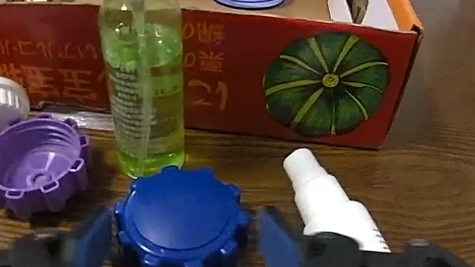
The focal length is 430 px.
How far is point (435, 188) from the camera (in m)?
0.188
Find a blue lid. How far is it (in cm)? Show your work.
Pixel: (180, 222)
Opposite edges: (122, 249), (239, 207)
Size in pixels = √((239 − 122)² + (249 − 207)²) = 124 px
Actual size ≈ 4.9 cm
Depth = focal length × actual size ÷ size in pixels = 430 × 4.9 ÷ 124 = 17.0 cm
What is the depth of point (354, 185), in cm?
19.3
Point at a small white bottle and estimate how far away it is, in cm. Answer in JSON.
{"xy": [327, 211], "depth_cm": 15.3}
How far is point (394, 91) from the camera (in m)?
0.185
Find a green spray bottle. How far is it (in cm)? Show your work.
Pixel: (139, 15)
Opposite edges: (100, 29), (181, 26)
Size in pixels = √((181 − 100)² + (29 − 26)²) = 81 px
Actual size ≈ 3.1 cm
Depth = focal length × actual size ÷ size in pixels = 430 × 3.1 ÷ 81 = 16.5 cm
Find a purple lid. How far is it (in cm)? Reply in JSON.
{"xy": [31, 167], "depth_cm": 18.6}
